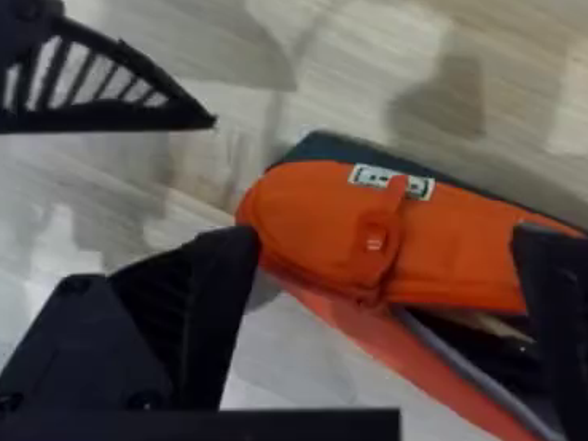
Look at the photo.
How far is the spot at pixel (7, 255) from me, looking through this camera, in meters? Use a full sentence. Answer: The distance between the lens and the spot at pixel (7, 255) is 0.370 meters.
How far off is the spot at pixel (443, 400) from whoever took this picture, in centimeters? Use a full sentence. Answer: The estimated depth of the spot at pixel (443, 400) from the camera is 25.5 centimeters.
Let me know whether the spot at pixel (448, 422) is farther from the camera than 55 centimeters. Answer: No.
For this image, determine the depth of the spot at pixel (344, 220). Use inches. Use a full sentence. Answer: Relative to the camera, the spot at pixel (344, 220) sits at a depth of 9.2 inches.
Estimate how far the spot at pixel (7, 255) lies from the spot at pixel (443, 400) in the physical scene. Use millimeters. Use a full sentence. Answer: Measured in 3D, the distance from the spot at pixel (443, 400) to the spot at pixel (7, 255) is 265 millimeters.
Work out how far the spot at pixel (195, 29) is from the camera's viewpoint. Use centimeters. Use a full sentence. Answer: The range from the camera to the spot at pixel (195, 29) is 30.4 centimeters.
